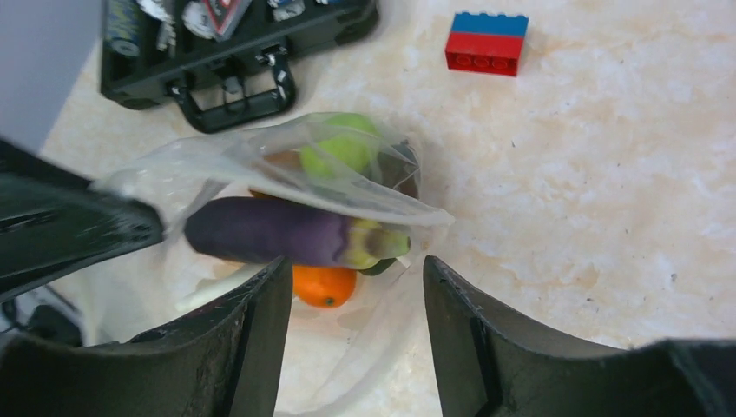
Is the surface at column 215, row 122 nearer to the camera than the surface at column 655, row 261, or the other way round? The surface at column 655, row 261 and the surface at column 215, row 122 differ in depth, and the closer of them is the surface at column 655, row 261.
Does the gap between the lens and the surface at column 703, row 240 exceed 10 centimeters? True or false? true
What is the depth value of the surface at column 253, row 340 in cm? In this image, the depth of the surface at column 253, row 340 is roughly 9.2 centimeters.
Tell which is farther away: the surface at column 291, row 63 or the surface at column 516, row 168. Seen from the camera, of the surface at column 291, row 63 and the surface at column 516, row 168 the further one is the surface at column 291, row 63.
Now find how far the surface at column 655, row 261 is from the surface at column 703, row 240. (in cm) Measured in 3D, the distance from the surface at column 703, row 240 to the surface at column 655, row 261 is 3.6 centimeters.
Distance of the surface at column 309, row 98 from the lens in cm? The depth of the surface at column 309, row 98 is 40.3 centimeters.
